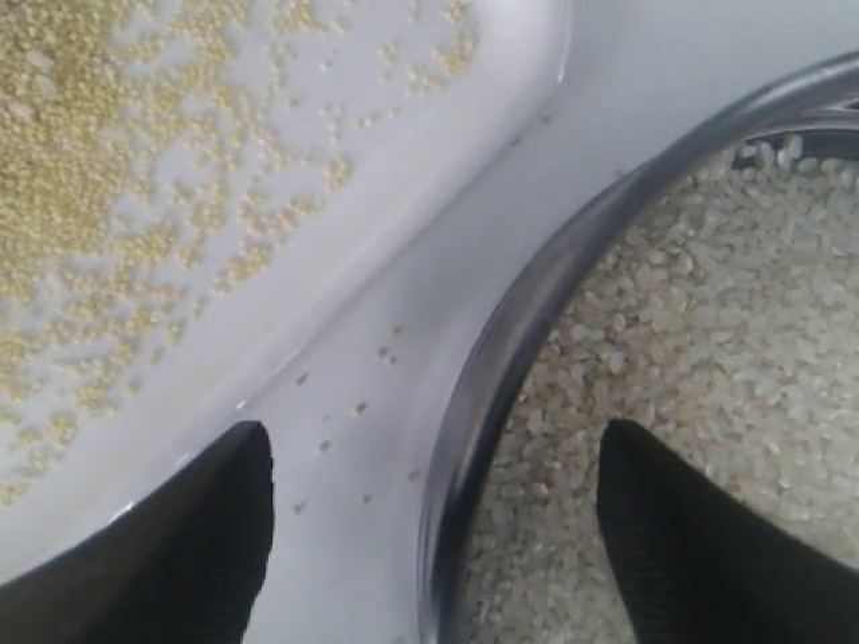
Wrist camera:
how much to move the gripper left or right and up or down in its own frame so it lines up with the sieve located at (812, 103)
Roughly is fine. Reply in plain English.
The gripper should go 0.09 metres to the right and 0.06 metres up.

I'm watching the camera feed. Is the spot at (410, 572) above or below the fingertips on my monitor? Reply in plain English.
The spot at (410, 572) appears below the fingertips in the image.

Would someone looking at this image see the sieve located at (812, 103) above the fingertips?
Yes.

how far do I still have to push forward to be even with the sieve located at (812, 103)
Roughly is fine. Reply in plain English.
Close to 0.06 metres.

